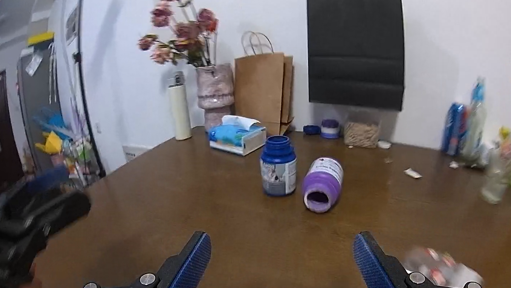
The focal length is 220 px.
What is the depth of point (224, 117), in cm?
61.5
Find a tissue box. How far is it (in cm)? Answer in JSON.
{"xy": [254, 138], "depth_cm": 56.8}
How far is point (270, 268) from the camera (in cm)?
25.4
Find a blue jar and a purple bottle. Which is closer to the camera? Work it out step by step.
Blue jar: at (278, 156), depth ≈ 36.2 cm
Purple bottle: at (322, 180), depth ≈ 32.5 cm
Comparison: 32.5 < 36.2
Closer: purple bottle
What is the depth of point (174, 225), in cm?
32.3
